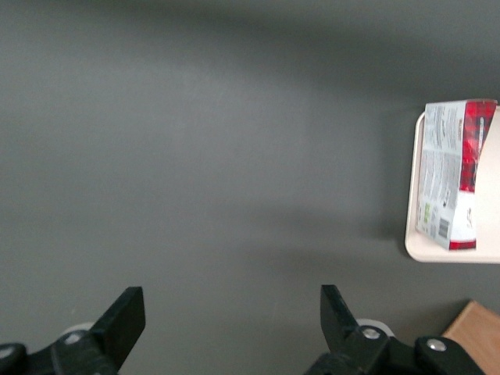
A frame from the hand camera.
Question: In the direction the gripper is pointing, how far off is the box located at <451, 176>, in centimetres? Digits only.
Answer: 28

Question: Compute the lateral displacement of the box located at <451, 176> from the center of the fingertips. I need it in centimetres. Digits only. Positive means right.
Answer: 30

